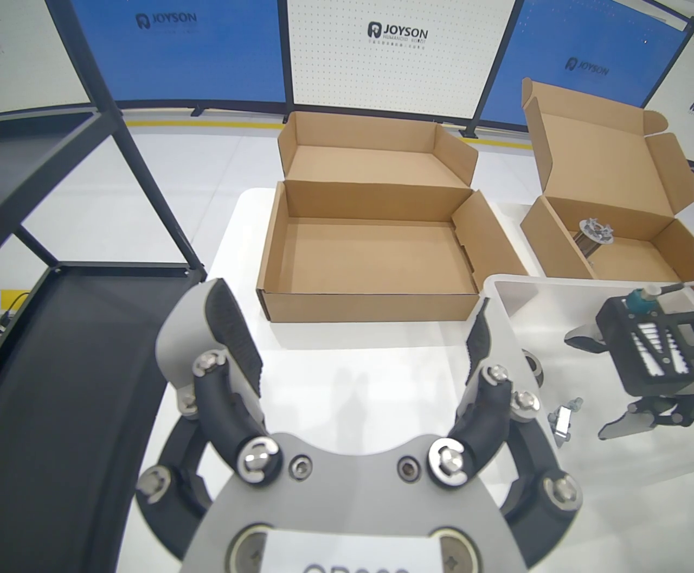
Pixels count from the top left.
| depth of the point at [494, 178] (feet) | 6 |
| the point at [242, 83] camera range (feet) | 5 |
| deeper object, the black metal rack at [70, 348] vs the point at [129, 33] | point at [129, 33] |
| the point at [311, 132]/the point at [555, 27] closer to camera | point at [311, 132] |
| Euclidean the point at [192, 233]–the point at [598, 490] (feet) | 5 |
| the point at [598, 490]-to-point at [192, 233] depth gap (feet) | 3 |
